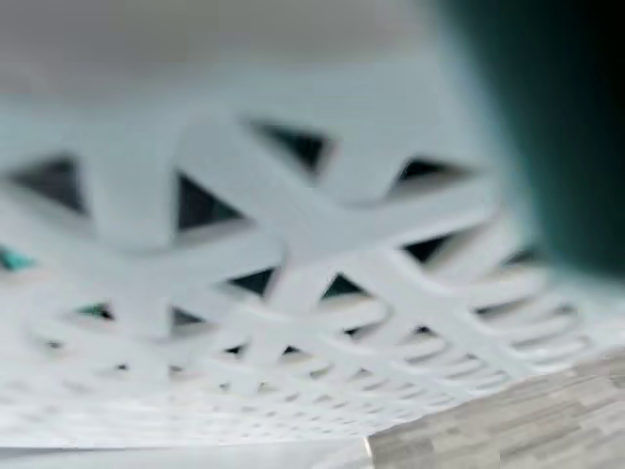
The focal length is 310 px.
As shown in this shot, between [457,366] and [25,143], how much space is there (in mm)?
130

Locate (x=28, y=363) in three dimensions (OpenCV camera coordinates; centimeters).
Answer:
(-6.9, 3.0, 7.9)

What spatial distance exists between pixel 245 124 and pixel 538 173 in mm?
51

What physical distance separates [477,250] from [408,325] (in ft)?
0.092

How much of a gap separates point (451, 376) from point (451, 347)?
3.2cm

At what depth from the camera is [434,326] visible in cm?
8.2

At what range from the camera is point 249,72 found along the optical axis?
0.042 metres

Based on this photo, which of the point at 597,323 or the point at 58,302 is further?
the point at 597,323

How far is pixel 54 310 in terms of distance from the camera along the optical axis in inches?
2.49

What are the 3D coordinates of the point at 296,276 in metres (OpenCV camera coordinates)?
(0.000, 0.005, 0.062)

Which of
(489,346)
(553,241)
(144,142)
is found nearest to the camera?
(144,142)

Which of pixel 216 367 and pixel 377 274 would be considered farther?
pixel 216 367

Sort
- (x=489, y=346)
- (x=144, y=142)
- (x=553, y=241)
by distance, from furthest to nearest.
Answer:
(x=489, y=346) → (x=553, y=241) → (x=144, y=142)

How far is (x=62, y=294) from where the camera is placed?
6.0 cm

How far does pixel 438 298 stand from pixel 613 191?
1.54 inches

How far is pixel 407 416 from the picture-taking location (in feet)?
0.487

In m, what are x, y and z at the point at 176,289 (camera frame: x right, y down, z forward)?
(-0.024, 0.008, 0.061)

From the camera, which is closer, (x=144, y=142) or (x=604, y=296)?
(x=144, y=142)

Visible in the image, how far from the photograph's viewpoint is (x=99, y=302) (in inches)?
2.51

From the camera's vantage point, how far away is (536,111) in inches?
1.84

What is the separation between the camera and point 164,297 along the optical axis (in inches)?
2.45

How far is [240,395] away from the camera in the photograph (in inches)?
4.05

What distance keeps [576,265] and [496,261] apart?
0.073 ft
